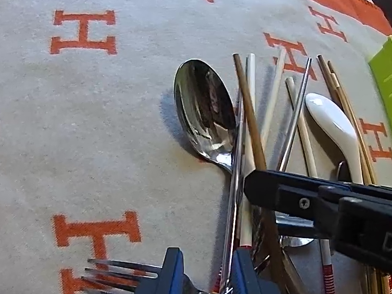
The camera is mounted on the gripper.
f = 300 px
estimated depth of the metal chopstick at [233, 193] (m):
0.18
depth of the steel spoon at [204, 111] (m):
0.17
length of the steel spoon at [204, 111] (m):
0.07
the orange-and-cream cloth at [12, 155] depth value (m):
0.14
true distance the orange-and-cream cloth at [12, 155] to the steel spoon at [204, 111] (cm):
12
